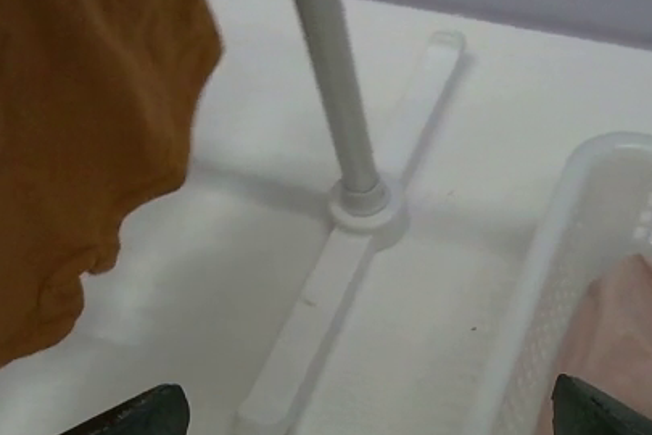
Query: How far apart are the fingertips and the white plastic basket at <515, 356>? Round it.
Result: 17 centimeters.
